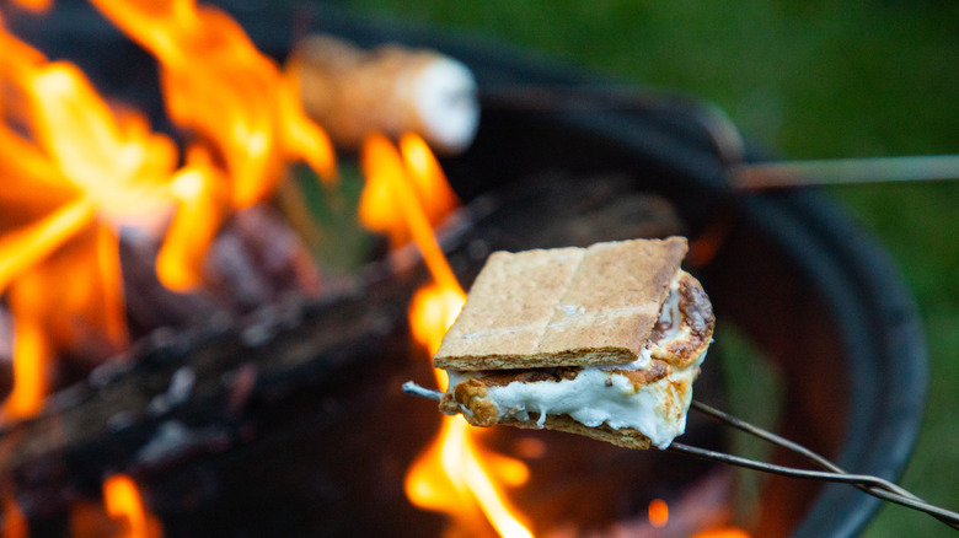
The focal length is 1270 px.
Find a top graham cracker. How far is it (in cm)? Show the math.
Position in the image: (563, 306)
Opposite edges: (433, 358), (679, 269)
Apparent size = sqrt((679 - 433)^2 + (358 - 269)^2) = 262 px
Actual size: about 6.4 cm
Distance from the camera = focal length * actual size / apparent size = 1270 * 6.4 / 262 = 31.0 cm
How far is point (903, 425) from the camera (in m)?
0.421
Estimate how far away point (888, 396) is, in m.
0.441
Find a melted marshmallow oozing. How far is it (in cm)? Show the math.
Position in the image: (610, 391)
Opposite edges: (465, 410), (694, 378)
Apparent size = sqrt((694 - 465)^2 + (410 - 378)^2) = 231 px
Actual size: about 5.6 cm
Distance from the camera = focal length * actual size / apparent size = 1270 * 5.6 / 231 = 30.8 cm
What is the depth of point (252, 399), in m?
0.441
